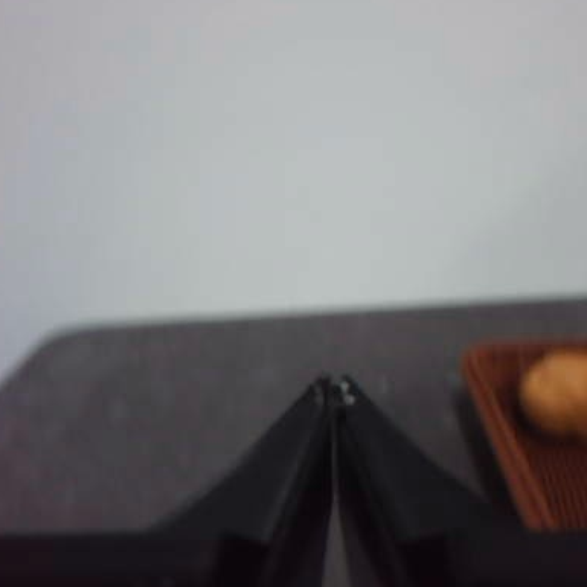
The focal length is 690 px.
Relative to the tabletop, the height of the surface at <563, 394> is 6 centimeters.
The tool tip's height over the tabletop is 24 centimeters.
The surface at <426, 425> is 0 centimeters above the tabletop.
